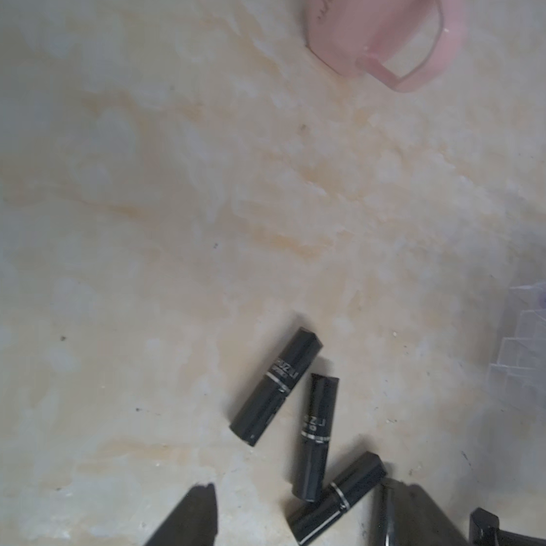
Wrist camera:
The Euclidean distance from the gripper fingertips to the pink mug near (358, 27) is 22.5 centimeters.
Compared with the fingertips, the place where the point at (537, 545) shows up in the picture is lower.
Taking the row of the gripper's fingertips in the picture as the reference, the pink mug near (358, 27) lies above it.
